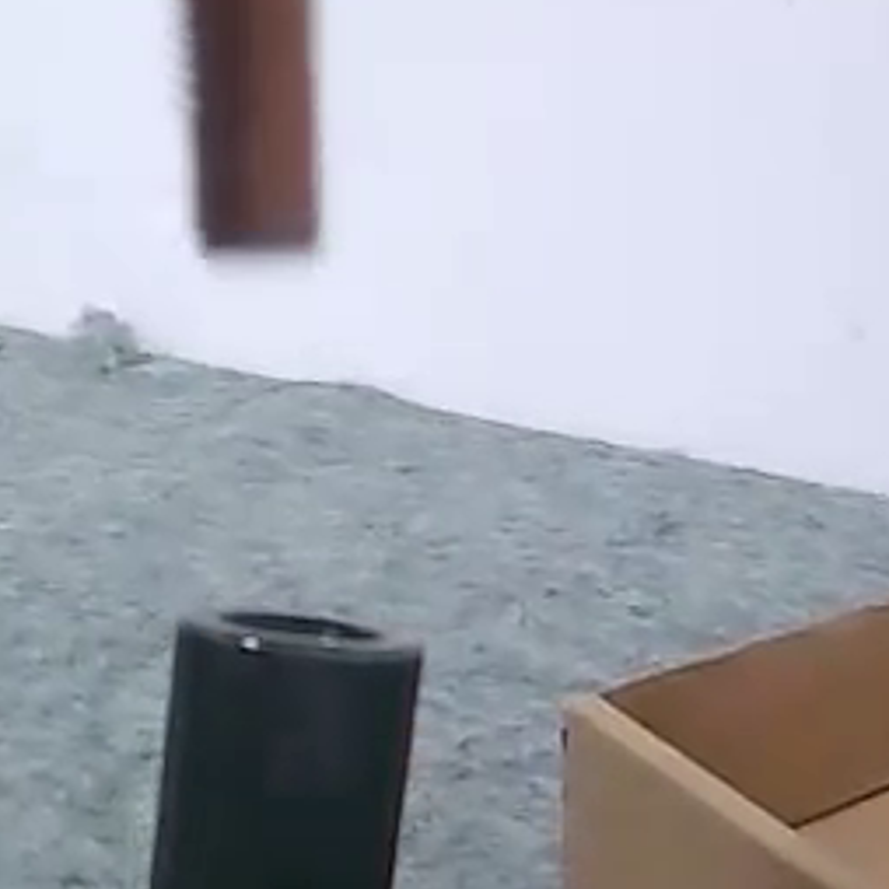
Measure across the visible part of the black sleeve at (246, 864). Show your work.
Actual span ≈ 1.9 cm
Edges: (157, 855), (393, 881)
Span in the image = √((393 - 157)² + (881 - 855)²) = 237 px
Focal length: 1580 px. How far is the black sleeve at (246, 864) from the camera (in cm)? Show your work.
Distance = focal length × actual span / span in the image = 1580 × 1.9 / 237 = 12.7 cm
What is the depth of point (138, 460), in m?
0.476
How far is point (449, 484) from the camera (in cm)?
46.2
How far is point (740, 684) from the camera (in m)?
0.275
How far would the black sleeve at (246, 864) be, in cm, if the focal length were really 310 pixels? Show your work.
Distance = focal length × actual span / span in the image = 310 × 1.9 / 237 = 2.5 cm
